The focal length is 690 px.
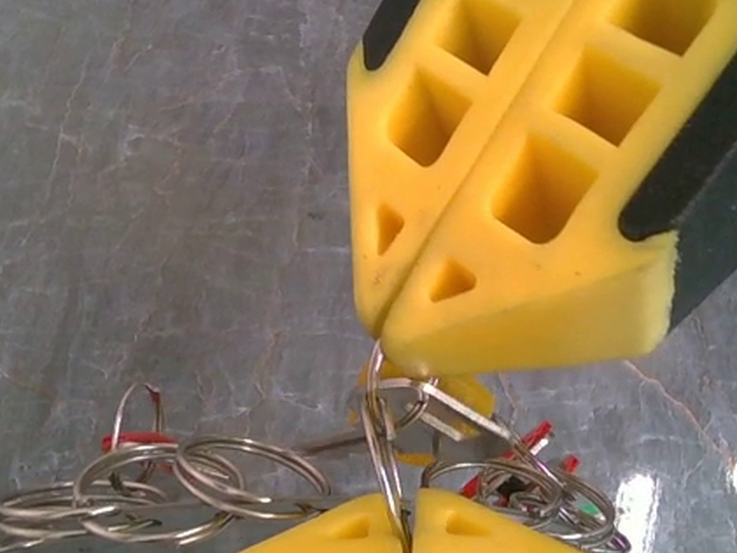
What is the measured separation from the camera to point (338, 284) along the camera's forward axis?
1.044 feet

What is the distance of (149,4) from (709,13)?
394mm

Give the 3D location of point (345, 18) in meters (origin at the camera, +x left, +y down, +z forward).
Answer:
(0.013, -0.157, 0.417)

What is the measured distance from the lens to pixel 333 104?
378 millimetres

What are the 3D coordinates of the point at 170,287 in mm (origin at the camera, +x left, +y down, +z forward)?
(87, 5, 309)

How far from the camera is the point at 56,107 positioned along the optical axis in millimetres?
357

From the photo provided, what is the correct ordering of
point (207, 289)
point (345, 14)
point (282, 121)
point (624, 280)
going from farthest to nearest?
point (345, 14)
point (282, 121)
point (207, 289)
point (624, 280)

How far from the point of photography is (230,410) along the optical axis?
0.925 feet

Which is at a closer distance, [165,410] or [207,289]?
[165,410]

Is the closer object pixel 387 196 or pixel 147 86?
pixel 387 196

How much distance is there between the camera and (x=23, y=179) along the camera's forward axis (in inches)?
13.04

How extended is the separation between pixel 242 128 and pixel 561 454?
0.224 metres

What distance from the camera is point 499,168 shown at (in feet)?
0.265

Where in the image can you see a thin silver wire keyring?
[379, 438]

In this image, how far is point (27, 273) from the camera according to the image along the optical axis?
12.03 inches

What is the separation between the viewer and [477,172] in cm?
8.2

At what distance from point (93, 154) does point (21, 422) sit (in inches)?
5.38

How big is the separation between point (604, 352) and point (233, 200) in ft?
0.882
